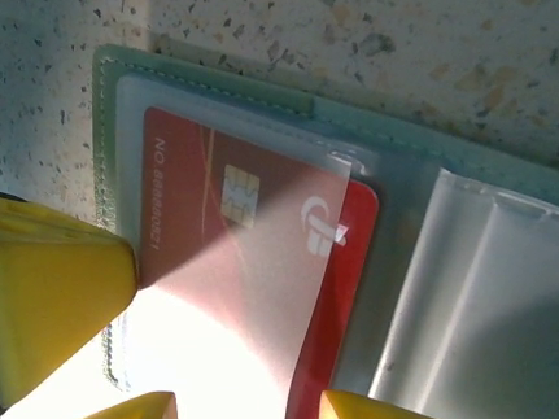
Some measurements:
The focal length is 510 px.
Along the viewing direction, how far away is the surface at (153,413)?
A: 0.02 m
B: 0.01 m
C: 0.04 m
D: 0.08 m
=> D
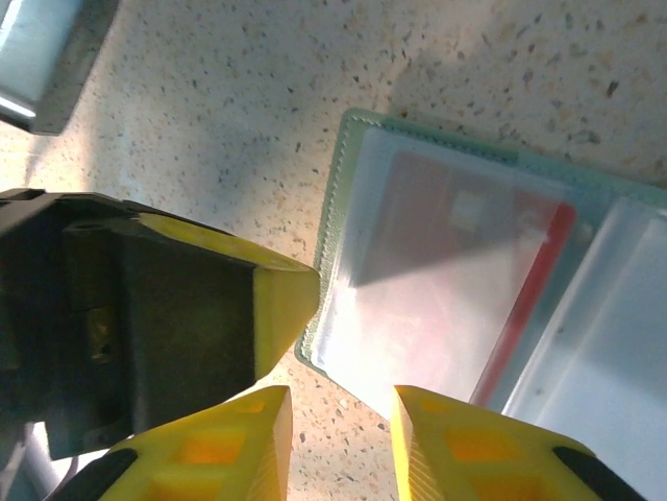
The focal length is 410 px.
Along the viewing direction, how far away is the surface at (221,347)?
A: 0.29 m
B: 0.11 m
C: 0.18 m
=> B
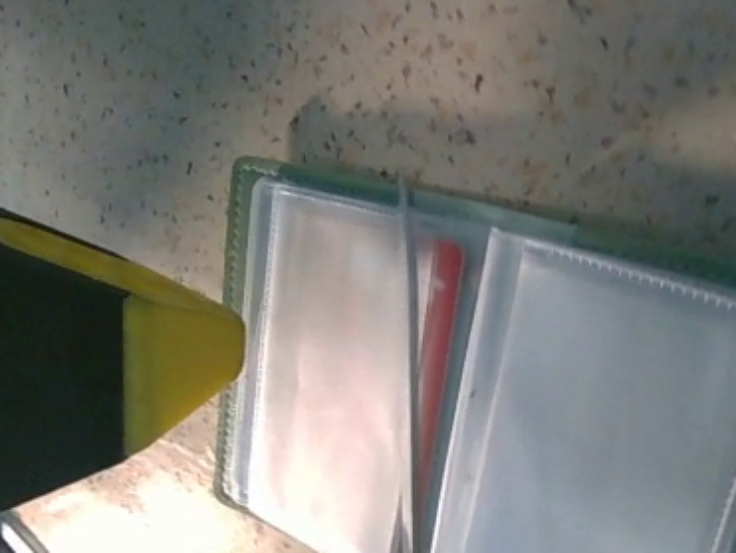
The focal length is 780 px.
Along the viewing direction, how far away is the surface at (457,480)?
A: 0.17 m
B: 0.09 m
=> A
